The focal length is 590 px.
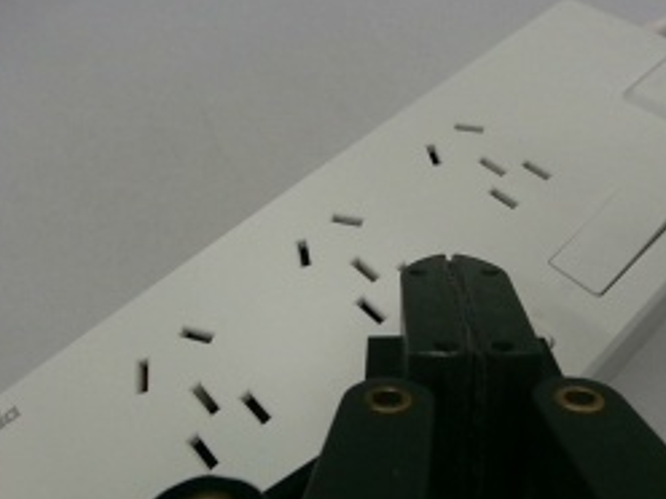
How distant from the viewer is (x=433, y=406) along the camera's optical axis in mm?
68

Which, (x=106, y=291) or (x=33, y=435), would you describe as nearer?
(x=33, y=435)

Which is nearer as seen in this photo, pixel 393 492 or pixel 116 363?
pixel 393 492

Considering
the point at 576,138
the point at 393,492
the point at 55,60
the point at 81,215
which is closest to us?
the point at 393,492

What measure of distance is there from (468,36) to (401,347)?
0.170 metres

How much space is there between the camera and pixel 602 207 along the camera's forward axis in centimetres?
13.1

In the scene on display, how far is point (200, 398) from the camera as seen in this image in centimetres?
12.2

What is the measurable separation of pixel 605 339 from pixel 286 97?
14.4cm

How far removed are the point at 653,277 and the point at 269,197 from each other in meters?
0.113

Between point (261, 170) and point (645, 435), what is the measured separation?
0.152 m

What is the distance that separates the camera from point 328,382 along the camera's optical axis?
11.7cm

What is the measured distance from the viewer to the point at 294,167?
0.628 ft

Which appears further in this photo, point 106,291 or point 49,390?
point 106,291

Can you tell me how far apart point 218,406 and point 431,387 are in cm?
5.7

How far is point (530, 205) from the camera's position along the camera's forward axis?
0.135m

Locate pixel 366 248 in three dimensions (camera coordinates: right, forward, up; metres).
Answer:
(0.008, 0.136, 0.000)

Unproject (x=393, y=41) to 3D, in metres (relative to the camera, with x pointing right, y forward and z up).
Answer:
(0.024, 0.225, 0.080)

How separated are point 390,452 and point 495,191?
93mm

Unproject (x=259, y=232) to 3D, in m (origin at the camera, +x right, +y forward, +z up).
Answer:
(-0.017, 0.145, 0.004)

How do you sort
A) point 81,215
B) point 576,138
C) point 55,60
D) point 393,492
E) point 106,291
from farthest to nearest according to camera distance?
point 55,60 > point 81,215 > point 106,291 > point 576,138 > point 393,492

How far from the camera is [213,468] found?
0.372 feet

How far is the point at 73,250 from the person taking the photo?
0.186 metres

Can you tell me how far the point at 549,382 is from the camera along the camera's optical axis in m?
0.071
